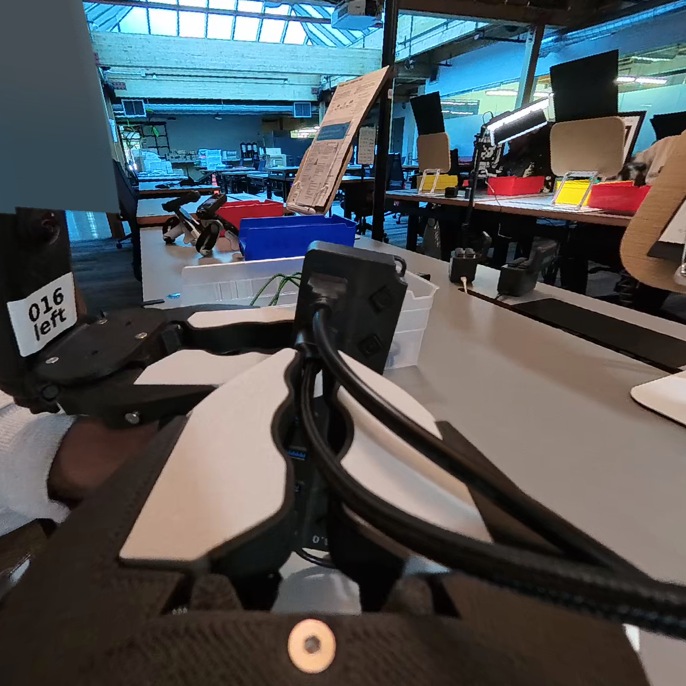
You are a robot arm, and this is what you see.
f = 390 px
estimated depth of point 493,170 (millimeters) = 3154
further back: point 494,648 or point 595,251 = point 595,251
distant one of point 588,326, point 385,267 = point 588,326
